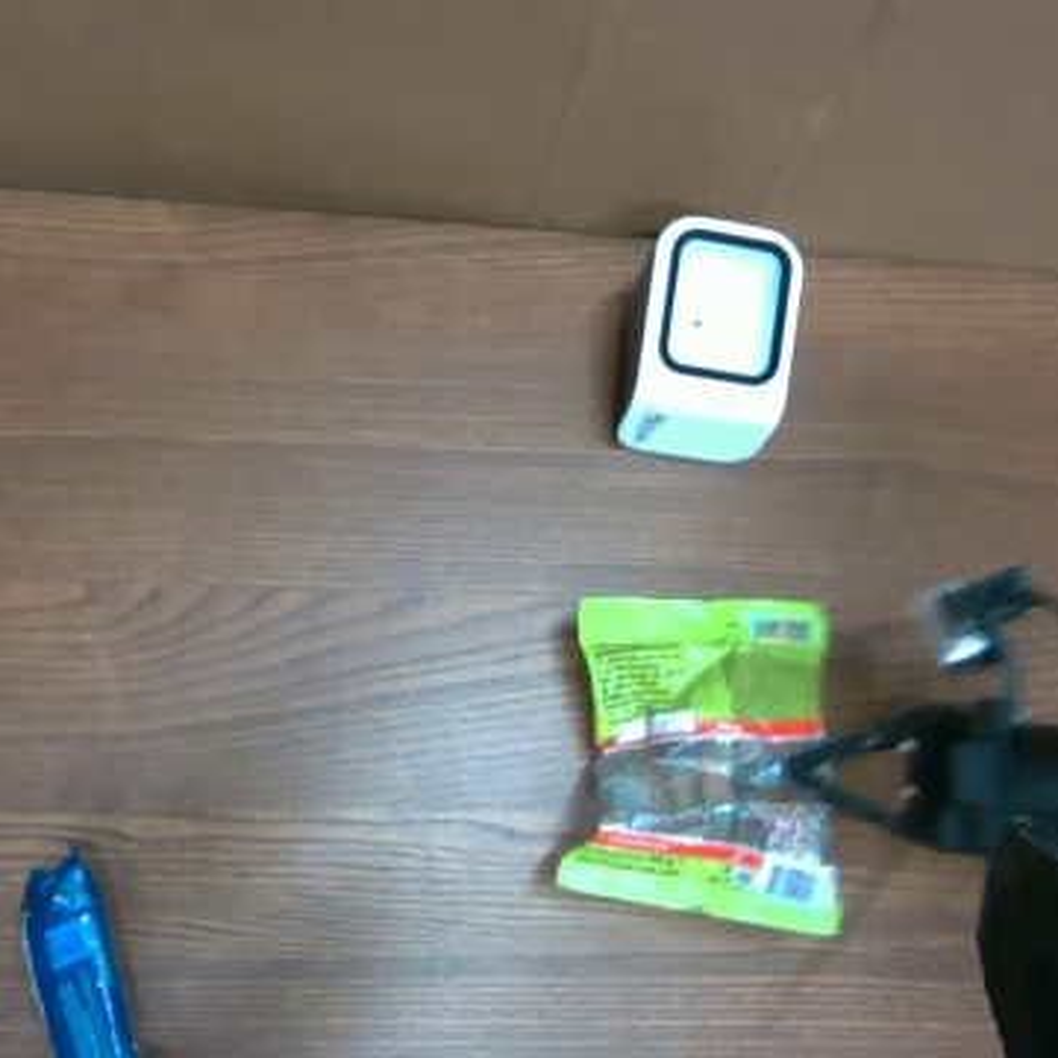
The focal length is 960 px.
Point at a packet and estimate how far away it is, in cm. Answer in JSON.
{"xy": [712, 841], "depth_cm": 52.3}
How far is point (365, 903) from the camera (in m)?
0.494
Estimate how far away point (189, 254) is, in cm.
59.9
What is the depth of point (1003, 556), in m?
0.612
